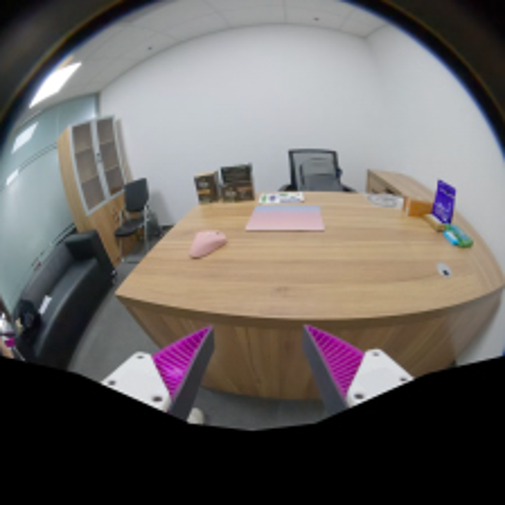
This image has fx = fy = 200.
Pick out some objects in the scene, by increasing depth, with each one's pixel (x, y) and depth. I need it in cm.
- pink computer mouse: [208, 242], 55.9 cm
- pink mouse pad: [264, 217], 71.7 cm
- dark brown box: [237, 174], 84.0 cm
- dark brown box: [240, 190], 87.0 cm
- dark brown box: [206, 183], 88.3 cm
- black chair: [312, 170], 140.8 cm
- black chair: [136, 197], 200.5 cm

